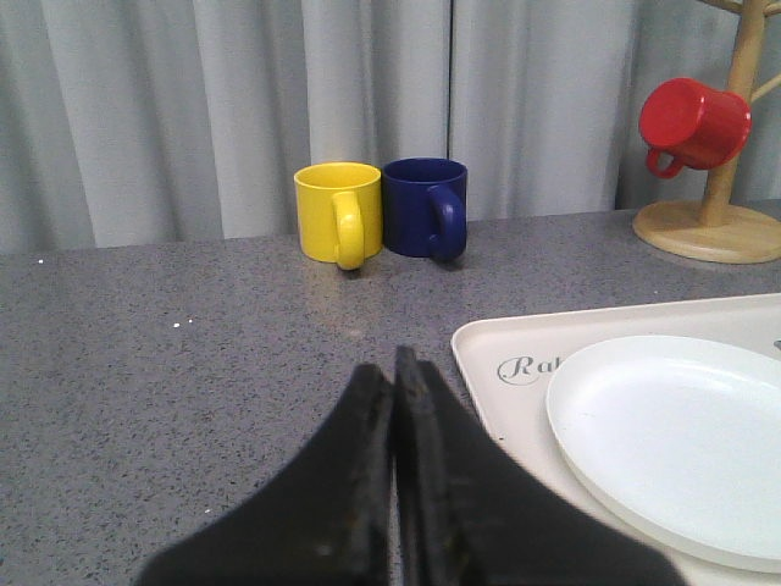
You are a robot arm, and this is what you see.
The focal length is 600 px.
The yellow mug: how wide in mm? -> Best guess: 84 mm.
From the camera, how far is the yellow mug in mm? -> It's roughly 567 mm from the lens.
